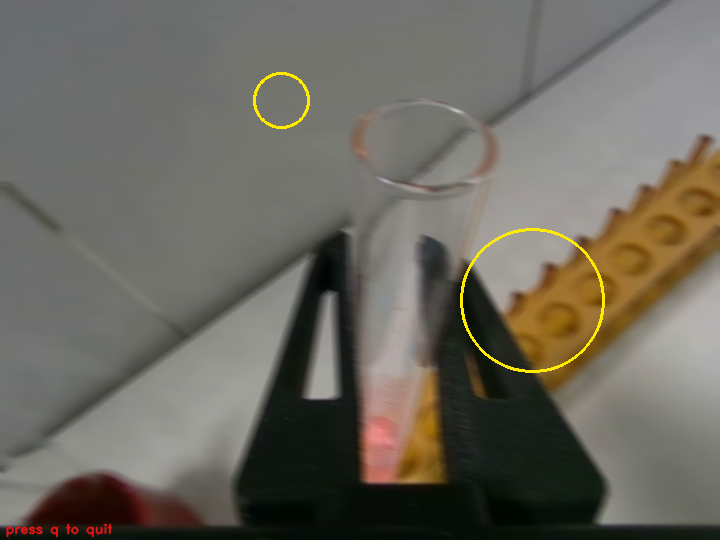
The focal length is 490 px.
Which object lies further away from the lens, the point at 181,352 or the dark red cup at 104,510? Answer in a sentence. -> That would be the point at 181,352.
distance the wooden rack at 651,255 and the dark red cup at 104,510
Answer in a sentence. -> I'd say 0.367 meters.
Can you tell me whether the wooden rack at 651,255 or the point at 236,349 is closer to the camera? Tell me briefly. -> The wooden rack at 651,255, I think.
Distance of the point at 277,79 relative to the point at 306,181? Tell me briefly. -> Straight line: 0.093 meters.
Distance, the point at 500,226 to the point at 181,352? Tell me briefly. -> 0.293 meters
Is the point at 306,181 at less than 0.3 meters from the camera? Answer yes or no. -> no
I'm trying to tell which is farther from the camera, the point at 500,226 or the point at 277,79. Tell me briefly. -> Probably the point at 500,226.
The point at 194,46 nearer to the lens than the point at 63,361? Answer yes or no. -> yes
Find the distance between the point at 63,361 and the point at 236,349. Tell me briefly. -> Somewhere around 0.129 meters.
